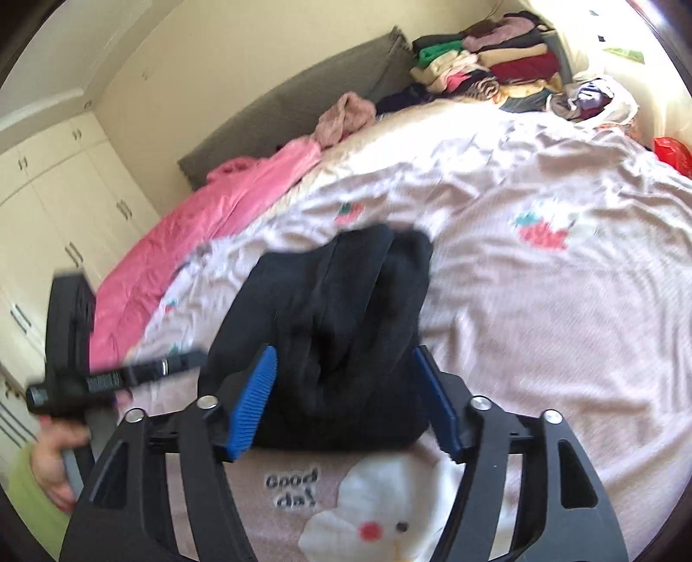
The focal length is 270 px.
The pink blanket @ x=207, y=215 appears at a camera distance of 86.0 cm.
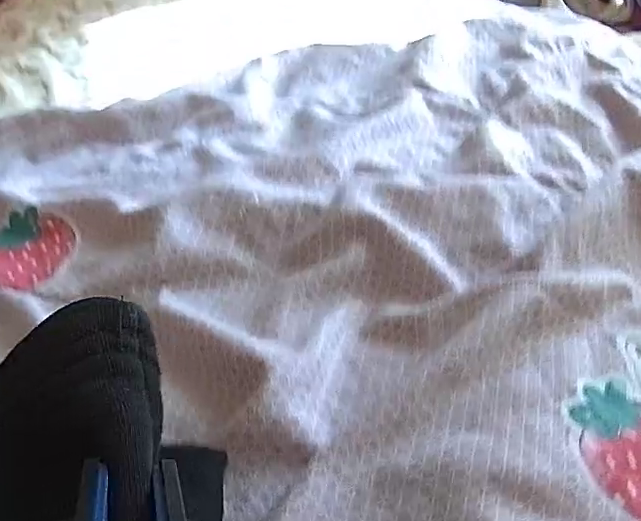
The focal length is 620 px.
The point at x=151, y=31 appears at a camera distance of 66.5 cm.
